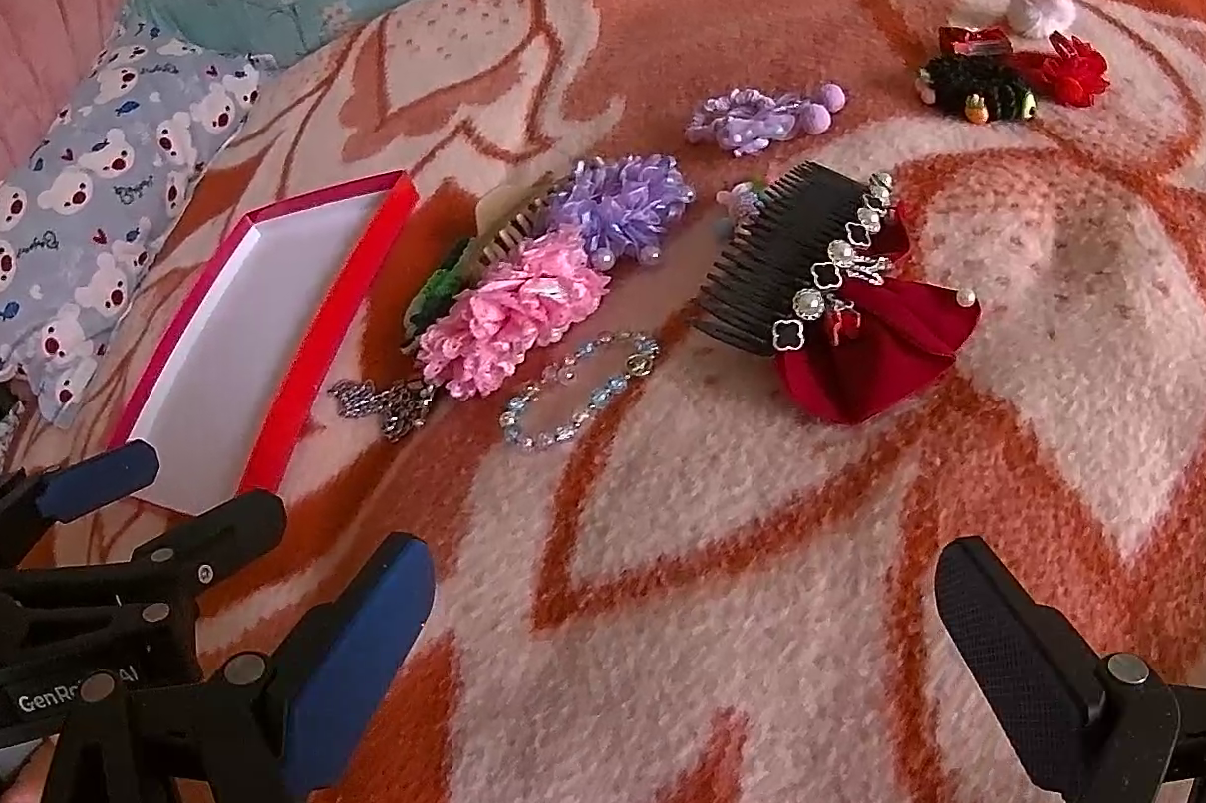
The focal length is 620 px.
### Looking at the red velvet bow at column 875, row 351, how wide is it (m)?
0.042 m

### Q: distance between the red velvet bow at column 875, row 351 and the orange blanket at column 687, row 724 (m)?
0.137 m

### Which one is farther, camera-wise: the red velvet bow at column 875, row 351 or the orange blanket at column 687, row 724?
The red velvet bow

